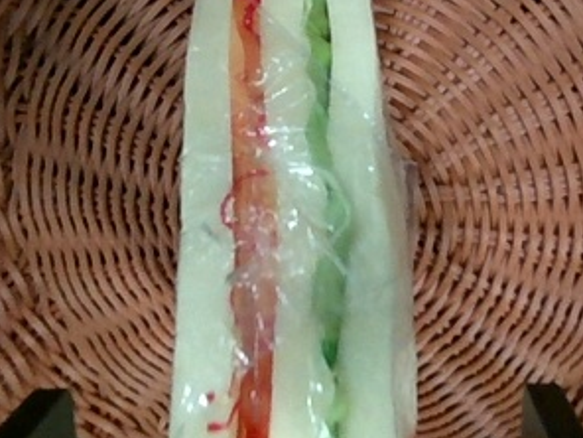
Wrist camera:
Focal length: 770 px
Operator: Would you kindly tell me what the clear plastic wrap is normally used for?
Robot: Keeping food fresh and clean
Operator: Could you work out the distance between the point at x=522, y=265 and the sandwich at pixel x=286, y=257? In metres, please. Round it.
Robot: About 0.10 meters
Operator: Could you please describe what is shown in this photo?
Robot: A layered sandwich with pale bread and red and green fillings sits upright in the frame, wrapped in clear plastic. It rests on a brown woven wicker surface. Two dark gripper tips are visible at the bottom corners.
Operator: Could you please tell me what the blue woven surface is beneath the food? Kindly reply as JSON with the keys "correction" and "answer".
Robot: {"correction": "The woven surface is brown, not blue.", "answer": "It looks like wicker basketwork."}
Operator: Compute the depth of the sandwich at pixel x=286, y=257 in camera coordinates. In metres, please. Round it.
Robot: About 0.17 meters
